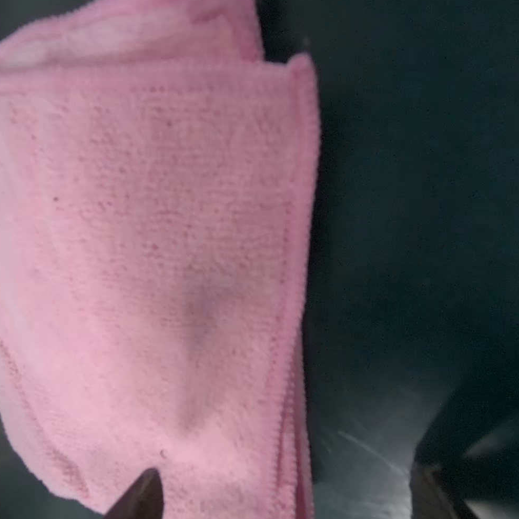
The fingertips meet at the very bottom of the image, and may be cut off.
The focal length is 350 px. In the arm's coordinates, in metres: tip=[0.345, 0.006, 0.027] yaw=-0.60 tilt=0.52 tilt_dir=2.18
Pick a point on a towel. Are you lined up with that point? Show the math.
Towel: pixel (128, 143)
Spot straight below the gripper: (273, 493)
Gap right in the image ≈ -0.040 m
Gap up in the image ≈ 0.084 m
Image right, in the arm's axes = (cos(yaw), sin(yaw)) = (cos(-0.60), sin(-0.60)) = (0.825, -0.565)
Image up, in the arm's axes = (-sin(yaw), cos(yaw)) = (0.565, 0.825)
Move = gap right × image right + gap up × image up = -0.040 × (0.825, -0.565) + 0.084 × (0.565, 0.825) = (0.014, 0.092) m
Goal = tip + move = (0.345, 0.006) + (0.014, 0.092) = (0.359, 0.098) m
Distance to move = √(0.014² + 0.092²) = 0.093 m
Lined up (within 0.02 m)? 0.093 ≥ 0.02, so no
